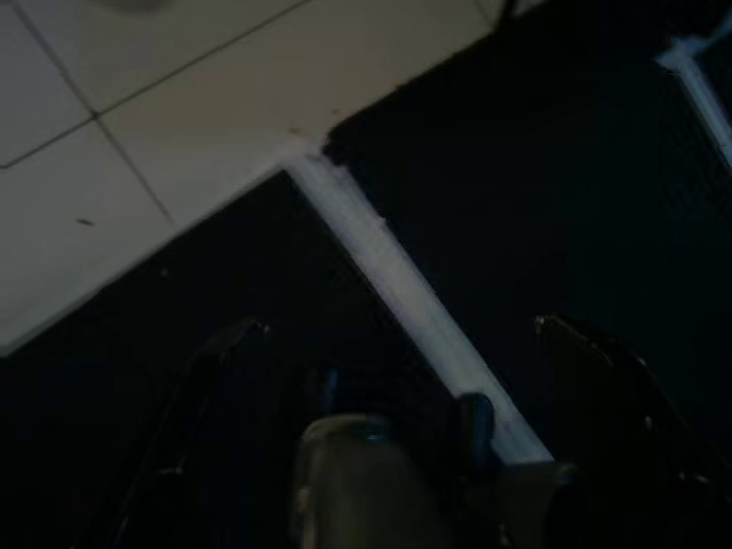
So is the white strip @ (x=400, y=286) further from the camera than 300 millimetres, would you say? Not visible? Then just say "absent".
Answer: Yes
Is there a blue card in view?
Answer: No
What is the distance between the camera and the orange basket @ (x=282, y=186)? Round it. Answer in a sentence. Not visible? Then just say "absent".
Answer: absent
